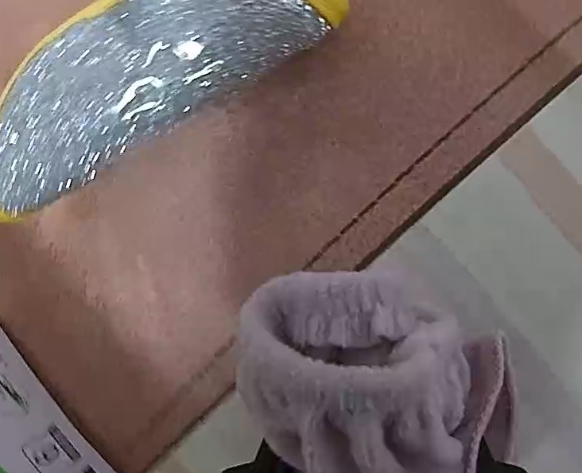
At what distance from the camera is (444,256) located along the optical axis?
13.9 cm

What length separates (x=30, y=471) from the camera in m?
0.15

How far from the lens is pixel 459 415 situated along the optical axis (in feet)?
0.29

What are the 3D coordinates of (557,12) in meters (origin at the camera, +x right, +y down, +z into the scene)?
(0.077, -0.072, 0.121)

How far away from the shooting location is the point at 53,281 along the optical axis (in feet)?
0.61

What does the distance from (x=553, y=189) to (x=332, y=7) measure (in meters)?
0.09

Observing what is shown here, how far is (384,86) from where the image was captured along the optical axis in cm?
14.0

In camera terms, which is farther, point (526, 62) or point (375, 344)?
point (526, 62)

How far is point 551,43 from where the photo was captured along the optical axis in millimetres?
123

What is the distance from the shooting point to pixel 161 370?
17.4 centimetres

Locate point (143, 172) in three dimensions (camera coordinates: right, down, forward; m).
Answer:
(-0.053, -0.024, 0.167)

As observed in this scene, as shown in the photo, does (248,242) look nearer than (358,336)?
No

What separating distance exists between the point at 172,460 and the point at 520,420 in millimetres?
134

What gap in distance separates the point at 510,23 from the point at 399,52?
35 millimetres

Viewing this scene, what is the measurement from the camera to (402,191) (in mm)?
141

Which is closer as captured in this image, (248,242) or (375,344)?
(375,344)

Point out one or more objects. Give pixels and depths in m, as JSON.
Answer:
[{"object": "fuzzy lilac sock", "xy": [366, 392], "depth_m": 0.077}]

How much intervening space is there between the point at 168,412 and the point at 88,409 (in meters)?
0.04
